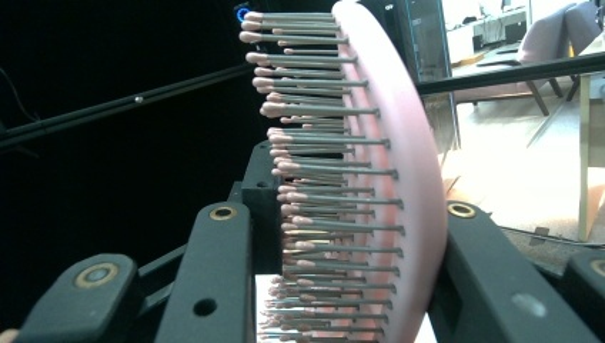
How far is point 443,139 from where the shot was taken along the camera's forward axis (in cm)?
181.0

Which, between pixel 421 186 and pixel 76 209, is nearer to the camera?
pixel 421 186

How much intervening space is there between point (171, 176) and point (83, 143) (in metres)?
0.298

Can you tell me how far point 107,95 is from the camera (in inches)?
38.97

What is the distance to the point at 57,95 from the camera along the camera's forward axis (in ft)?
2.999

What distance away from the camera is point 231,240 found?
67mm

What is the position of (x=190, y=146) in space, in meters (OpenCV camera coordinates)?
(-0.429, -0.095, 1.192)

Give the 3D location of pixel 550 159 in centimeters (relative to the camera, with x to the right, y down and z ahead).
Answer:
(159.1, -7.6, 197.4)

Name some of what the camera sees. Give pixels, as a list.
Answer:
- brush [371,177]

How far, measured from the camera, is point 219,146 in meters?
1.257

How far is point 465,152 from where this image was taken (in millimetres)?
2451

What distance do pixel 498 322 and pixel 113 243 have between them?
1.285 m

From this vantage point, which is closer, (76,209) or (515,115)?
(76,209)

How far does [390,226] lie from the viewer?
67 millimetres

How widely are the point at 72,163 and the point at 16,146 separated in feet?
0.499

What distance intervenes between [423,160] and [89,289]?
6.6 centimetres

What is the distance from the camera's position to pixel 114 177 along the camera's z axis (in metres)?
1.066

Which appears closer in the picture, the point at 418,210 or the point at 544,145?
the point at 418,210
